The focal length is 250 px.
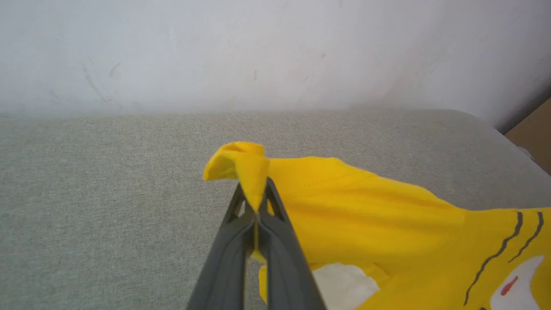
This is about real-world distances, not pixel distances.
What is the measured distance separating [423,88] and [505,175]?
0.311m

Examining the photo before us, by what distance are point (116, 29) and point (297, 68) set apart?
299 mm

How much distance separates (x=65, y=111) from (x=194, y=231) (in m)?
0.357

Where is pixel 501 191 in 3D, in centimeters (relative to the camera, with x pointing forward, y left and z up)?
(36.2, -32.4, -5.2)

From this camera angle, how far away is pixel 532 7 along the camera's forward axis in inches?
20.76

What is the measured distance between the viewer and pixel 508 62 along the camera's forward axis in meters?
0.657

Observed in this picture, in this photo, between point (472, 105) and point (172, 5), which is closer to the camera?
point (172, 5)

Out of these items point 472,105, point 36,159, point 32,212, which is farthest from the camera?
point 472,105

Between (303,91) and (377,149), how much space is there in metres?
0.219

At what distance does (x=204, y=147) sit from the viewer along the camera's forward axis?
0.945 feet

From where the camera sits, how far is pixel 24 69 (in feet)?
1.066

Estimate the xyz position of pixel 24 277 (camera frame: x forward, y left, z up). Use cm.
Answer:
(16.2, 17.6, -8.7)

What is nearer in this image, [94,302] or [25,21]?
[94,302]

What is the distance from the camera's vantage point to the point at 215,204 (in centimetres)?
23.7

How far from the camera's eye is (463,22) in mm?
506

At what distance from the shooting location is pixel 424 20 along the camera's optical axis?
475 millimetres

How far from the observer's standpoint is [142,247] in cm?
19.5

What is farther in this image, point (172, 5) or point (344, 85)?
point (344, 85)

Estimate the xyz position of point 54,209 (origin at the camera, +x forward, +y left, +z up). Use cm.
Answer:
(20.0, 18.7, -4.6)

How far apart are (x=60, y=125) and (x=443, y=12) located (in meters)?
0.648

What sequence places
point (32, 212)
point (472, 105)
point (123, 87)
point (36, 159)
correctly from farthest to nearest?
point (472, 105) → point (123, 87) → point (36, 159) → point (32, 212)

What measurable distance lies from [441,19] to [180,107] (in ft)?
1.749

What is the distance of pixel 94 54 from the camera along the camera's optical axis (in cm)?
34.2
